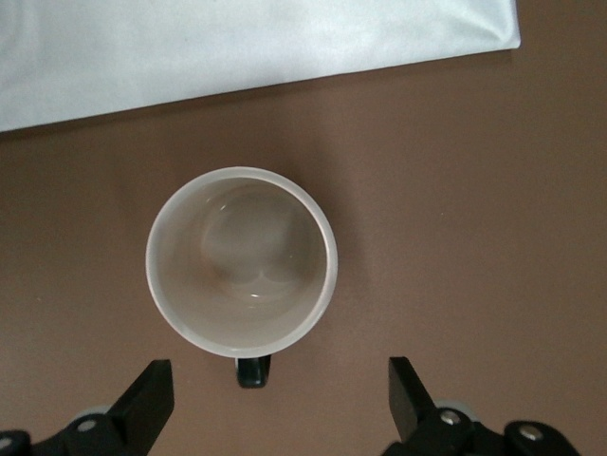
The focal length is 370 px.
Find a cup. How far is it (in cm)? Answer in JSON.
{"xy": [241, 254], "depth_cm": 26.7}
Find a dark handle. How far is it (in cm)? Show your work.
Location: (251, 370)
Opposite edges: (236, 371), (268, 371)
Apparent size = 268 - 236 = 32 px
Actual size ≈ 1.8 cm
Distance = focal length · actual size / apparent size = 370 · 1.8 / 32 = 20.8 cm
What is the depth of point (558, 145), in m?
0.27
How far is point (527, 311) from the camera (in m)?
0.27
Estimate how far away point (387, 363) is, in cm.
27.5
